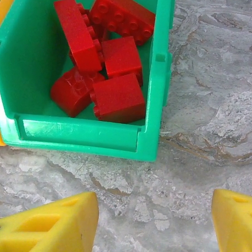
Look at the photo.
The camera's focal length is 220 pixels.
Relative to my fingertips, how far to the side is the green bin at x=74, y=131? Roughly is fine.
Answer:
6cm to the left.
how far is the green bin at x=74, y=131 in front of gripper along the direction its pointing
Roughly is fine.
Answer:
7cm.
